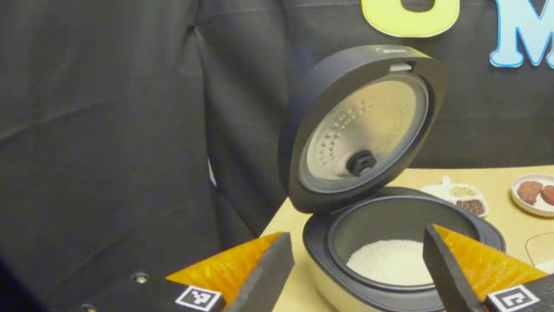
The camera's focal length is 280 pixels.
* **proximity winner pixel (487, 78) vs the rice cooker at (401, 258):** the rice cooker at (401, 258)
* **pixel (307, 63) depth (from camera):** 33.5 inches
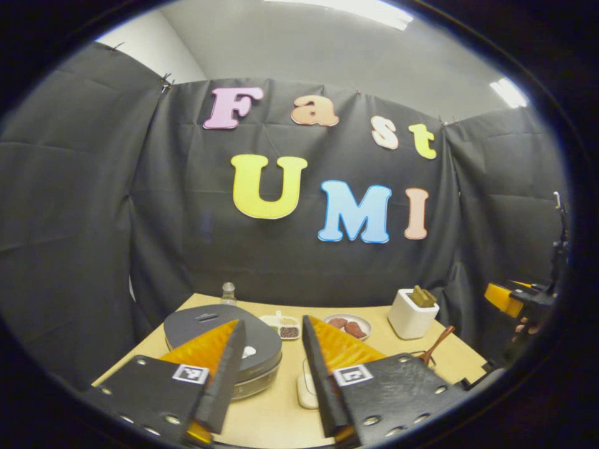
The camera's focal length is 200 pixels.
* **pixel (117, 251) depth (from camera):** 26.1 inches
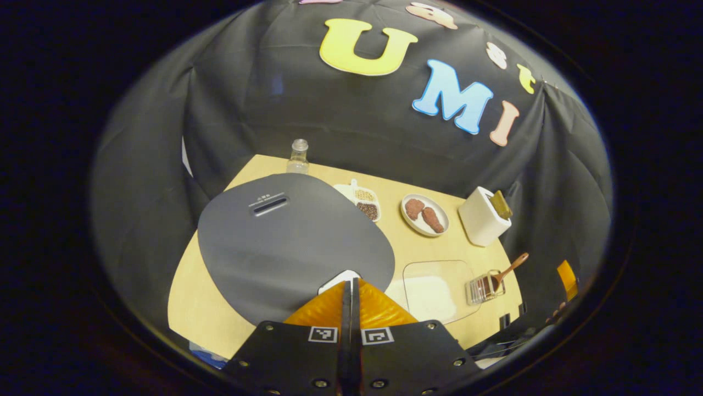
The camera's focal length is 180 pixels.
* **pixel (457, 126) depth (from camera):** 25.0 inches
